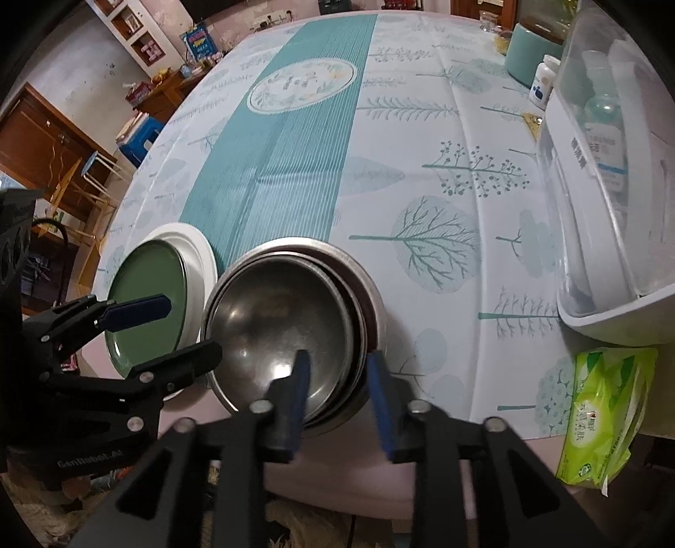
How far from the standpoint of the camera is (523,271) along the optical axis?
0.654 ft

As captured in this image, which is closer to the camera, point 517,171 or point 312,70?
point 517,171

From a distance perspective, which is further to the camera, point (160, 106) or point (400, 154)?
point (160, 106)

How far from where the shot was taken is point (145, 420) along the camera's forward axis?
2.71 inches

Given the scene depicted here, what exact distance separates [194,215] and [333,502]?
37.6 centimetres

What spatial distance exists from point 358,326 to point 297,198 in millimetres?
188

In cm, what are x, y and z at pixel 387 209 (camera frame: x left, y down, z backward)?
(-4.7, -8.0, -24.4)

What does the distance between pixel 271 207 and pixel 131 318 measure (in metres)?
0.191

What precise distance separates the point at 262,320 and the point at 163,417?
0.754 feet

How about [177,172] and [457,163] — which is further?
[177,172]

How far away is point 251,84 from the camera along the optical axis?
382 mm

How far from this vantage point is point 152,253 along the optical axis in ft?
0.845

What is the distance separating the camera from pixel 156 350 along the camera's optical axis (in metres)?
0.231

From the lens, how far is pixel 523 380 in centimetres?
17.6

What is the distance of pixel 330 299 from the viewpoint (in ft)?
0.467

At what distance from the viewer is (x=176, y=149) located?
37.0 centimetres

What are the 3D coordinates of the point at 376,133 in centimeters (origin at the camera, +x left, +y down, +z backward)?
(-4.5, -19.4, -27.4)

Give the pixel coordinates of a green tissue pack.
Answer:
[603, 405]
